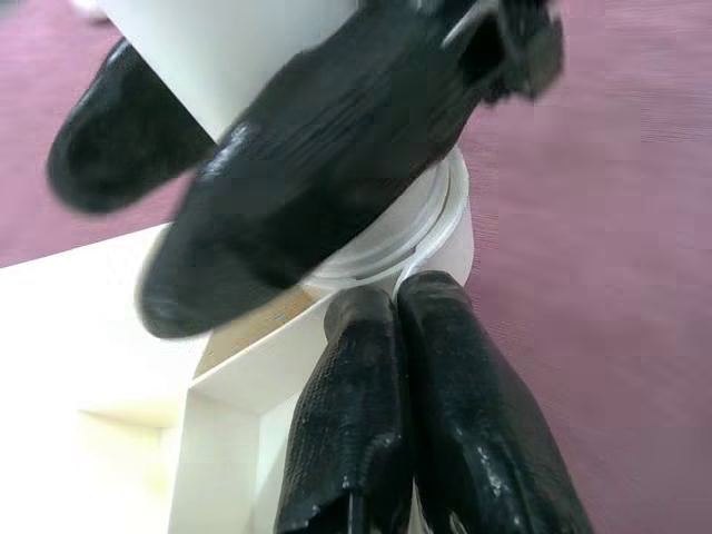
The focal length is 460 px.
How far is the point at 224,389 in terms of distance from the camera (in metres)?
0.138

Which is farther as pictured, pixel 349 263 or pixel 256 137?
pixel 349 263

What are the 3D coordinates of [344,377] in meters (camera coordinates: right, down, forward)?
(-0.002, 0.015, 0.062)

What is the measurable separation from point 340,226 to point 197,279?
0.024m

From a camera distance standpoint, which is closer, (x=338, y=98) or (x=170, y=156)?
(x=338, y=98)

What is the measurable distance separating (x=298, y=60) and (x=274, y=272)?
0.032m

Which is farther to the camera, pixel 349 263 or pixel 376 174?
pixel 349 263

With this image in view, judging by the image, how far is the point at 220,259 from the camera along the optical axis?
0.068 metres

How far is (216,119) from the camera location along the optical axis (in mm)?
82

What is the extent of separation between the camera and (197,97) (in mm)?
80

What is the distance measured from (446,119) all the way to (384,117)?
1.1 centimetres

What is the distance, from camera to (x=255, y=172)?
6.4cm

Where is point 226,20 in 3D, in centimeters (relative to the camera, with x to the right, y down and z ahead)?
(-2.0, -3.8, 6.9)

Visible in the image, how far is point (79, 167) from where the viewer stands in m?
0.105

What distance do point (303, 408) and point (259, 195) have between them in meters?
0.031

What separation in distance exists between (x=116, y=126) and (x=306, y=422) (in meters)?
0.086

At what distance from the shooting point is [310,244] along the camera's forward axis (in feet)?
0.230

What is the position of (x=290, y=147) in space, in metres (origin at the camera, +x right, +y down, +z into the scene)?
(-0.009, -0.016, 0.062)

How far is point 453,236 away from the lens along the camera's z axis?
110 millimetres

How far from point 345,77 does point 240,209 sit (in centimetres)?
2.3

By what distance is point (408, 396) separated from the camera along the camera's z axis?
0.207ft
